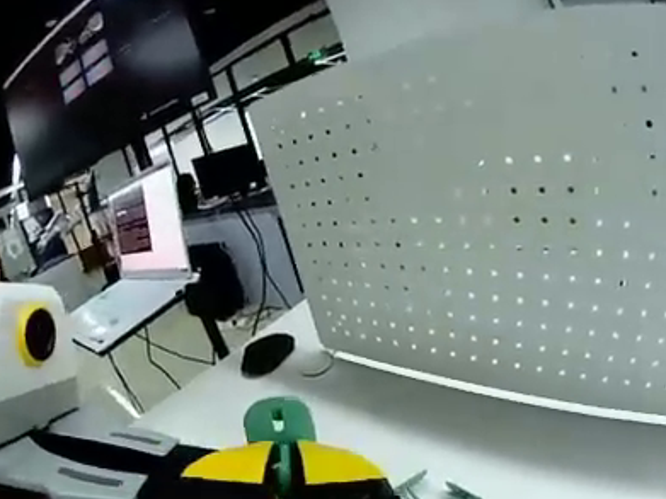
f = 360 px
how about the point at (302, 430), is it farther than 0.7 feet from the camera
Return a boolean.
false
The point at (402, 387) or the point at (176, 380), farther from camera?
the point at (176, 380)
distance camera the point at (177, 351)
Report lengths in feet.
7.4 feet
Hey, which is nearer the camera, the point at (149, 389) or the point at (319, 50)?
the point at (149, 389)
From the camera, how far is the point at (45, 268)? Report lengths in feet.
10.6 feet
